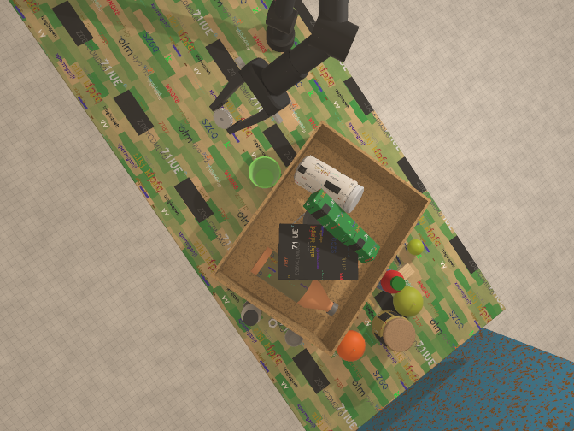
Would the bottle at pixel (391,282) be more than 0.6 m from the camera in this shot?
yes
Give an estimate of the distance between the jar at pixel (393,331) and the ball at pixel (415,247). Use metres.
~0.207 m
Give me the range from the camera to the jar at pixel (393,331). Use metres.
~0.836 m
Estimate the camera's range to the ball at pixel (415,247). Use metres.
~0.914 m
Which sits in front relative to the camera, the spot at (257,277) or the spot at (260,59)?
the spot at (260,59)
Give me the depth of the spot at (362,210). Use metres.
~0.948 m
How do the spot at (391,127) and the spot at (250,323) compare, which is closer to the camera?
the spot at (250,323)
